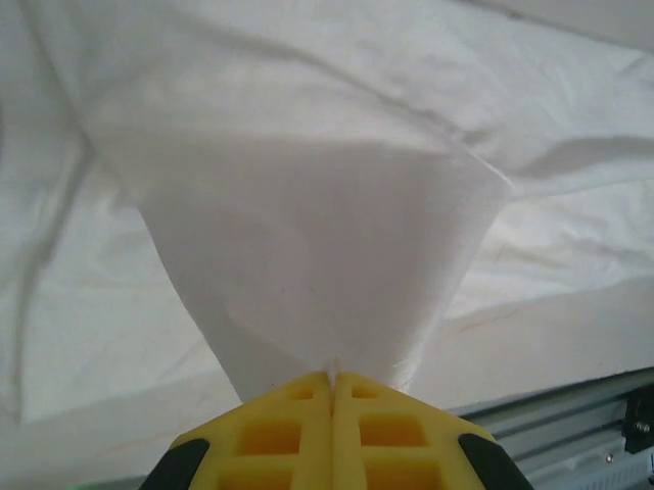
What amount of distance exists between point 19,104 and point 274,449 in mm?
183

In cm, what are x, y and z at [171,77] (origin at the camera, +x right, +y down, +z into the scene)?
(-7.5, -8.0, 19.2)

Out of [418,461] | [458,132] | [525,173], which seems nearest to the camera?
[418,461]

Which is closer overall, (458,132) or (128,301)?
(128,301)

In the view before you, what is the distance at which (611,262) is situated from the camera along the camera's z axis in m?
0.364

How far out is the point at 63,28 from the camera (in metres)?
0.172

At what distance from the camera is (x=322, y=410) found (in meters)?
0.073

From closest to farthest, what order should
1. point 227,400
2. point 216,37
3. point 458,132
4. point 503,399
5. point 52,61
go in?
point 52,61
point 216,37
point 227,400
point 458,132
point 503,399

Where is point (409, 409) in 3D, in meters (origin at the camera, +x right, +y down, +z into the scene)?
(0.015, 0.030, 0.072)

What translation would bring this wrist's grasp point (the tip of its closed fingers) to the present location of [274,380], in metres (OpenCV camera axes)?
(-0.031, 0.039, 0.126)

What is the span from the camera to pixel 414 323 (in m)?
0.265

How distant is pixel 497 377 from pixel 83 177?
0.320 meters

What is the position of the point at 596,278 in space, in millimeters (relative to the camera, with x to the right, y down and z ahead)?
(242, 30, 358)

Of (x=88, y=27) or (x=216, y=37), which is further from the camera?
(x=216, y=37)

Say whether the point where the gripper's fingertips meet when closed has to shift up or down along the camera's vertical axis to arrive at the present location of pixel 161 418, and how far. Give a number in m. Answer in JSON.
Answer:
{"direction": "down", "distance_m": 0.060}

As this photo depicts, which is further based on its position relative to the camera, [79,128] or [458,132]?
[458,132]

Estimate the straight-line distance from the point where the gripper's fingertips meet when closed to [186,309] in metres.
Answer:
0.137

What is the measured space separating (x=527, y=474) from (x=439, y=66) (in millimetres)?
360

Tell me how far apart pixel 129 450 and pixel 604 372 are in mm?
417

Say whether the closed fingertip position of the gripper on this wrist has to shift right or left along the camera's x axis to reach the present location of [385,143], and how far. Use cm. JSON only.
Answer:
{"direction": "right", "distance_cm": 3.3}

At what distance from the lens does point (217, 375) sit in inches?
8.93

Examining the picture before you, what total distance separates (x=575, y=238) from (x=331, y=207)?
23.2 centimetres

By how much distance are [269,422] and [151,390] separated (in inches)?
6.71

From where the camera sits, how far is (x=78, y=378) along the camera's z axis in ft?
0.639

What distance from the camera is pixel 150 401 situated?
0.214 meters

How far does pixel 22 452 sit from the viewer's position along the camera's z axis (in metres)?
0.192

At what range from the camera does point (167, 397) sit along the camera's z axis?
0.217 m
